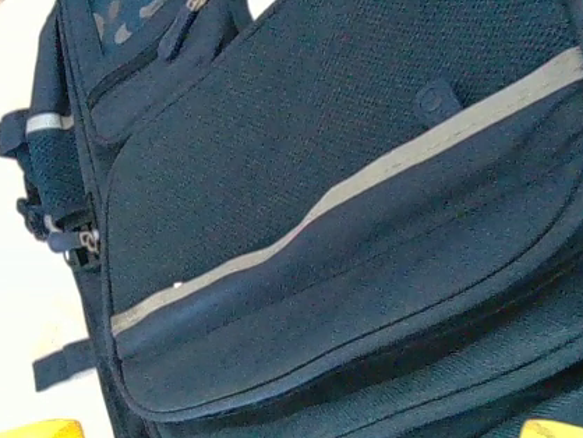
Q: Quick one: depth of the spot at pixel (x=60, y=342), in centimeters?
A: 42.6
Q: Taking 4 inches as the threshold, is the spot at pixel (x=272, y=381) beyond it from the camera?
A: yes
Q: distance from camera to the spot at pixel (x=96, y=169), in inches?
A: 13.0
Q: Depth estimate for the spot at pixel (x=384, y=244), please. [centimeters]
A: 15.7
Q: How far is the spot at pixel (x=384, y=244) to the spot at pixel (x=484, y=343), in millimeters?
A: 38
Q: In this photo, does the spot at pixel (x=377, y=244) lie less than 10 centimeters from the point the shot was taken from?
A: no
